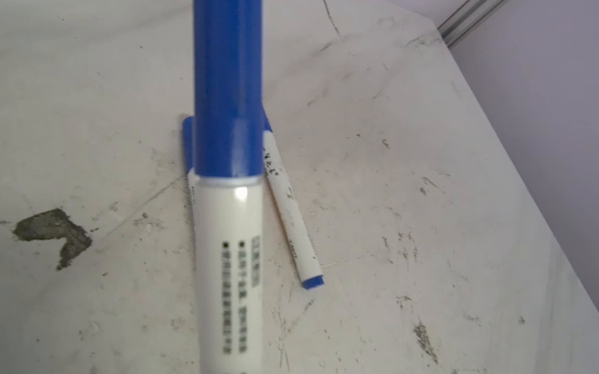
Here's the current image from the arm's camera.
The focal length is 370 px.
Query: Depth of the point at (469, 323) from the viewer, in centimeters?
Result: 33.5
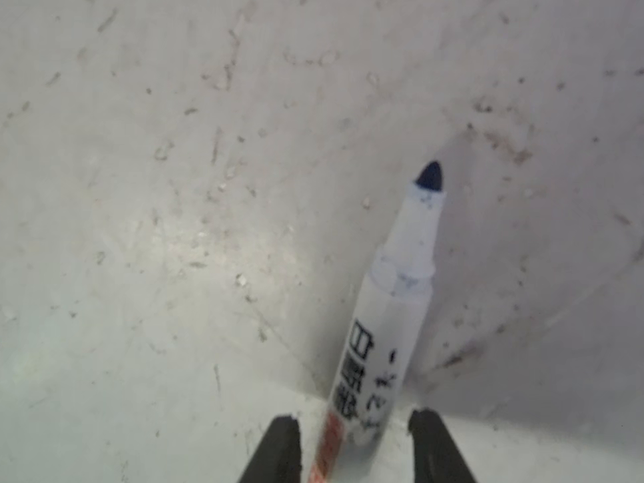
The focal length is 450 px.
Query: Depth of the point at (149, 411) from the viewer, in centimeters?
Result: 12.5
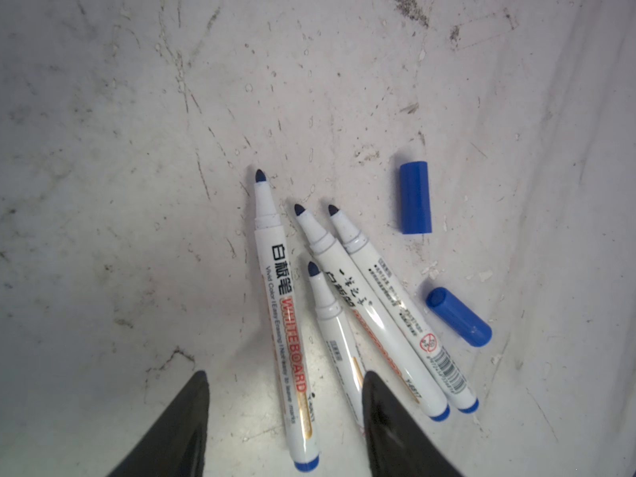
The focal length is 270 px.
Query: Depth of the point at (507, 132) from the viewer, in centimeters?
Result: 17.5
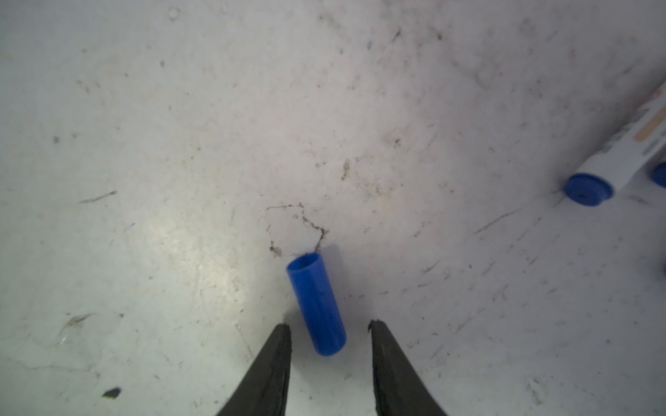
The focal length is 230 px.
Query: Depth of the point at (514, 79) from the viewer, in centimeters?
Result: 9.2
